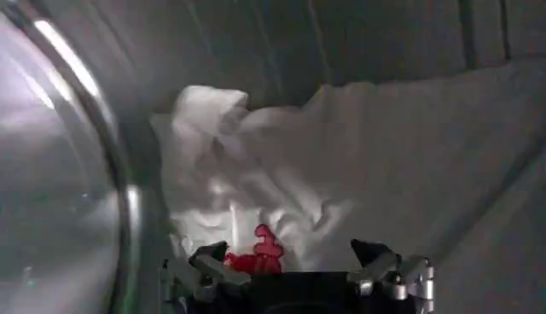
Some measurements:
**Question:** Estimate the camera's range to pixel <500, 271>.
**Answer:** Roughly 9.2 in from the viewpoint.

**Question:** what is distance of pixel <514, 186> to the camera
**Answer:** It's roughly 9.1 in from the lens.

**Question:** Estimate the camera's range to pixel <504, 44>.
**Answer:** 9.0 in or so.

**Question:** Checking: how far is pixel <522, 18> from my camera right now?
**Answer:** Roughly 8.8 in from the viewpoint.

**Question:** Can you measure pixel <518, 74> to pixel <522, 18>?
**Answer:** Straight line: 1.7 in.

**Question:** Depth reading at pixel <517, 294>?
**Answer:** 9.0 in from the camera.

